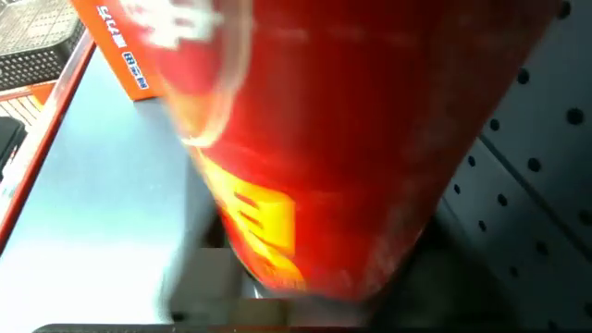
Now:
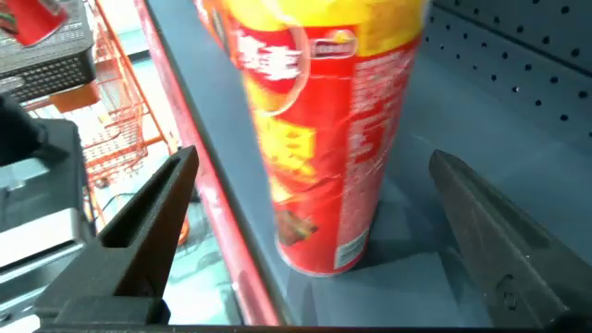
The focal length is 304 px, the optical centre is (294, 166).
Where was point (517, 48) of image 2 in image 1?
[490, 158]
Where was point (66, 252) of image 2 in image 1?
out of view
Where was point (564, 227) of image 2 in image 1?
out of view
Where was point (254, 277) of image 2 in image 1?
out of view
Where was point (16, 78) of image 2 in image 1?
out of view
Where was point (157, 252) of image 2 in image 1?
on the gripper
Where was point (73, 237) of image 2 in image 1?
out of view
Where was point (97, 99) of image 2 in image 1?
hidden
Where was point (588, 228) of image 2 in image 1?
out of view
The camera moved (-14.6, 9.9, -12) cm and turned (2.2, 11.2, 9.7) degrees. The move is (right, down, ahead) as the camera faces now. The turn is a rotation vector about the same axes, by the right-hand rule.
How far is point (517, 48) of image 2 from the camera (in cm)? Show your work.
Same point in image 1: (490, 158)
Lens distortion: small
With the camera's turn undone = (490, 158) rotated by (-2.2, -11.2, -9.7) degrees = (412, 145)
Parallax in x = 412 - 517 = -105 px
Pixels from centre = 412 - 294 = 118 px
Depth = (focal length × move right - pixels from centre × move ahead) / parallax = (304 × (-14.6) - 118 × (-12)) / (-105) = (-4438.4 - (-1416)) / (-105) = -3022.4 / (-105) = 28.8 cm
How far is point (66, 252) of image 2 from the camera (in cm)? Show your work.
Same point in image 1: out of view, so can't triangulate
Depth ≈ 34.0 cm
